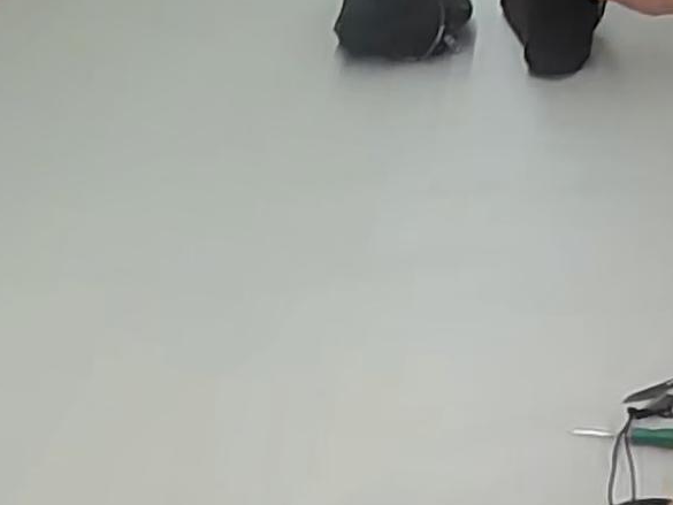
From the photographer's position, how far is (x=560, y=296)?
2.760ft

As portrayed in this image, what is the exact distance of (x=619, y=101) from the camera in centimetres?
114.0

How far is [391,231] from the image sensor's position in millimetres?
921

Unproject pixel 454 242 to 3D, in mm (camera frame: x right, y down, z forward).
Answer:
(130, -10, 906)

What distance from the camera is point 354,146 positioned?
106.6 centimetres

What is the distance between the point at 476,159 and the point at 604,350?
33.1cm

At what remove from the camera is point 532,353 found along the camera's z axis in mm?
780

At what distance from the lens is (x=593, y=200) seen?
0.98 m

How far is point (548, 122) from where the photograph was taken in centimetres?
109.9

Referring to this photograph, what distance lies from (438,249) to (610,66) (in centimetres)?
47.9

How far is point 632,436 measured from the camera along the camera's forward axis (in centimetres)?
64.5

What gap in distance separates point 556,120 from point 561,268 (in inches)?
11.78

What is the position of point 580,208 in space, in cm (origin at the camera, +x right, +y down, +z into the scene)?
(28.4, -5.0, 96.7)

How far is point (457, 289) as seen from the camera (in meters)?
0.85

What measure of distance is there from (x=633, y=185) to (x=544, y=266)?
8.07 inches

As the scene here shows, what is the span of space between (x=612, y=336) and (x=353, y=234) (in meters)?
0.29

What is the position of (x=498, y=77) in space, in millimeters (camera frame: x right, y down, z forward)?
(233, -245, 1205)

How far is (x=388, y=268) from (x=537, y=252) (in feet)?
0.54
